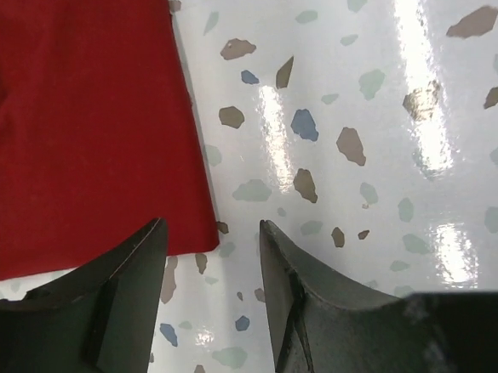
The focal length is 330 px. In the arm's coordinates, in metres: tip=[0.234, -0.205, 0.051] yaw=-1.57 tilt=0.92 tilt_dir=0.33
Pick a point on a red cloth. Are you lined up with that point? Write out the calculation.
Red cloth: at (77, 148)
Going straight down, the gripper lands at: (245, 215)
Error right in the picture ≈ -0.109 m
Error up in the picture ≈ 0.039 m
Picture right, in the arm's axes = (cos(yaw), sin(yaw)) = (cos(-1.57), sin(-1.57)) = (0.001, -1.000)
Picture up, in the arm's axes = (-sin(yaw), cos(yaw)) = (1.000, 0.001)
Move = error right * picture right + error up * picture up = -0.109 * (0.001, -1.000) + 0.039 * (1.000, 0.001) = (0.039, 0.109) m
Goal = tip + move = (0.234, -0.205) + (0.039, 0.109) = (0.273, -0.096) m
Distance to move = sqrt(0.039^2 + 0.109^2) = 0.116 m
Lined up (within 0.02 m)? 0.116 >= 0.02, so no
